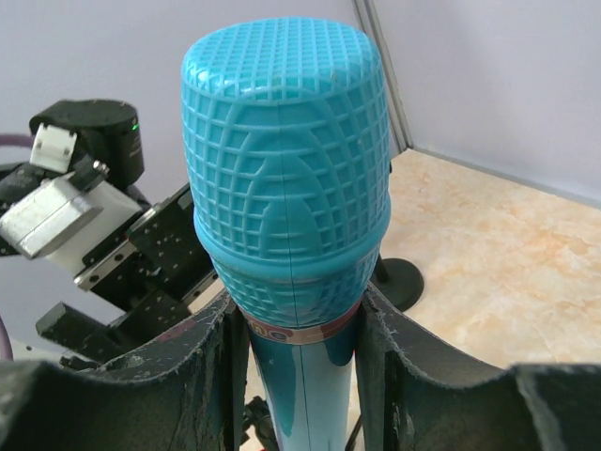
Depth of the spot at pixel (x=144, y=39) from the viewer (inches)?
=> 27.0 inches
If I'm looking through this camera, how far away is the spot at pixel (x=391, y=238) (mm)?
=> 709 millimeters
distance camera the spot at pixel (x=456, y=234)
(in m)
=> 0.648 meters
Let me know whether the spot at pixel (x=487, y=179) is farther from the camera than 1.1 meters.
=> no
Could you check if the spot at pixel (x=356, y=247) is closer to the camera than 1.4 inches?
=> no
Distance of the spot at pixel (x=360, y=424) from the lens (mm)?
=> 459 millimeters
